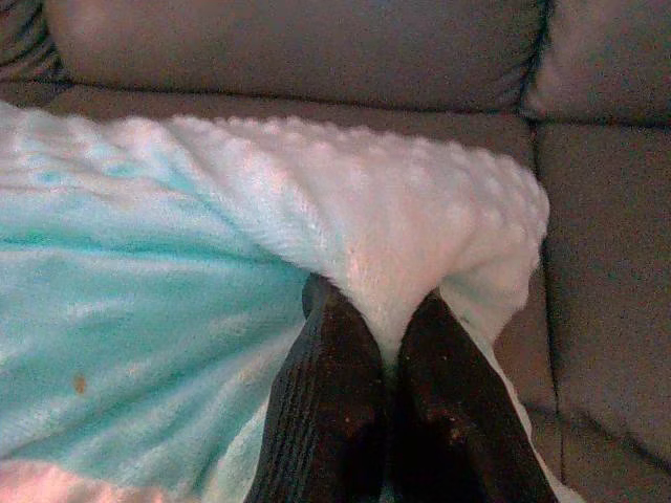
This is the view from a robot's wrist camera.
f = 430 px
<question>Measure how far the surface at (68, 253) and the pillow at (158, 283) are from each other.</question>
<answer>The distance of the surface at (68, 253) from the pillow at (158, 283) is about 25mm.</answer>
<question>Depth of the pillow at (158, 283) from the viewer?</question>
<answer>In camera coordinates, the pillow at (158, 283) has a depth of 104mm.</answer>
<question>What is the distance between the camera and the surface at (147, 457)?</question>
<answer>Relative to the camera, the surface at (147, 457) sits at a depth of 95mm.</answer>
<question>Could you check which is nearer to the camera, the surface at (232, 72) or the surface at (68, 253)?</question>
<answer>In this photo, of the surface at (232, 72) and the surface at (68, 253), the one closer to the camera is the surface at (68, 253).</answer>
